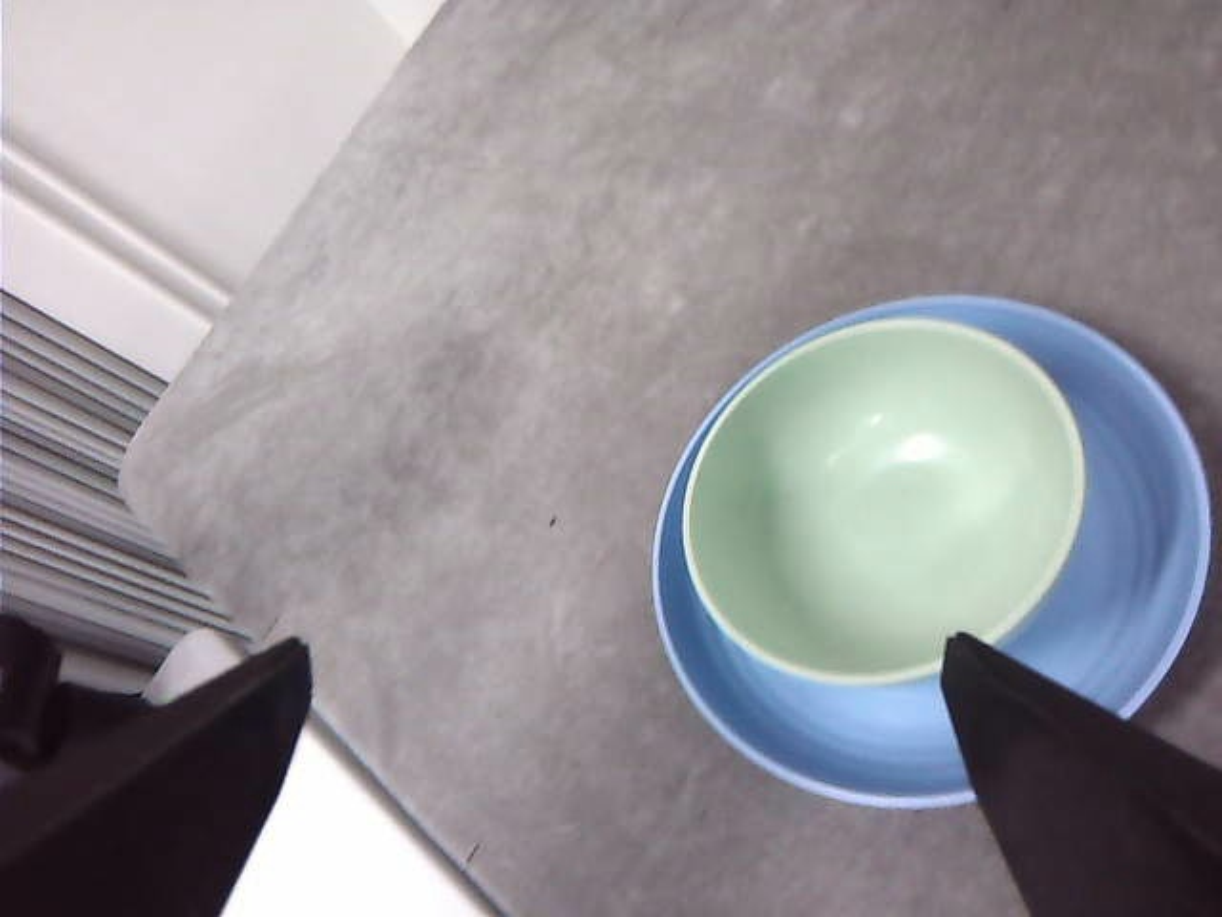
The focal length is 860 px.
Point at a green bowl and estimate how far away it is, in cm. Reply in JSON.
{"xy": [884, 497], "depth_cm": 34.7}
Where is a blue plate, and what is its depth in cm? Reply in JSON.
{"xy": [1104, 635], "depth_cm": 28.6}
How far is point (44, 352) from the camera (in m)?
1.264
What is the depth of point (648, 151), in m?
0.542
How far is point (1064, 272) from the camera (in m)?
0.355
